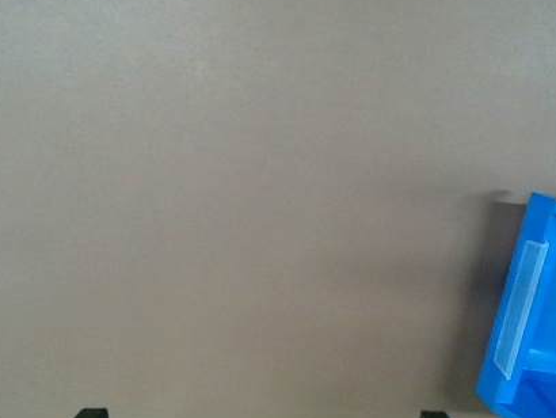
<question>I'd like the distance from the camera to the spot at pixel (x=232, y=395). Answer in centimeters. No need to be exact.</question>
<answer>Maybe 63 cm.</answer>
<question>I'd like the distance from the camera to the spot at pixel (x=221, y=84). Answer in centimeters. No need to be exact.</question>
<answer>Maybe 55 cm.</answer>
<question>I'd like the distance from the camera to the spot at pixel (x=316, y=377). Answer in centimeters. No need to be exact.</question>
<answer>Maybe 62 cm.</answer>
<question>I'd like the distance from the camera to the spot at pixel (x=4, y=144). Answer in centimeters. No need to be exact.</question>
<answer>Maybe 58 cm.</answer>
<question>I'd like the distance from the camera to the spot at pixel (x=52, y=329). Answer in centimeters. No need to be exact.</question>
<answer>Maybe 62 cm.</answer>
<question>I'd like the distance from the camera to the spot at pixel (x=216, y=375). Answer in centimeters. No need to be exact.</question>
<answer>Maybe 62 cm.</answer>
